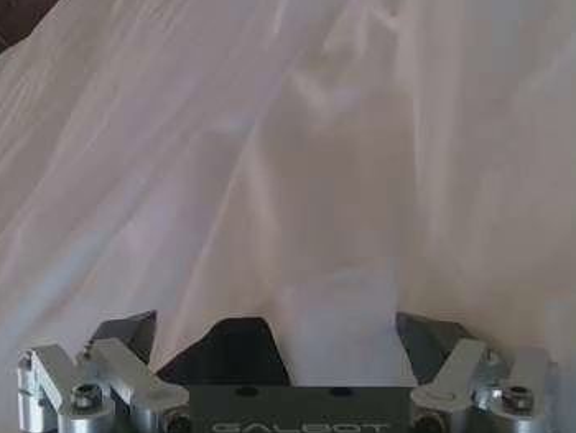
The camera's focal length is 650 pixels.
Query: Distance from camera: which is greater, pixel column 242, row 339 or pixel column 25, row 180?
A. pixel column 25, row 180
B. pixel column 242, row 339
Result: A.
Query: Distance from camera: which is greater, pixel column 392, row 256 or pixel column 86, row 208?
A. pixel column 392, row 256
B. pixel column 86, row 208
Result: B.
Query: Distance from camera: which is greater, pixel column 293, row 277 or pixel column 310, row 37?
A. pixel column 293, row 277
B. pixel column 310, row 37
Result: B.
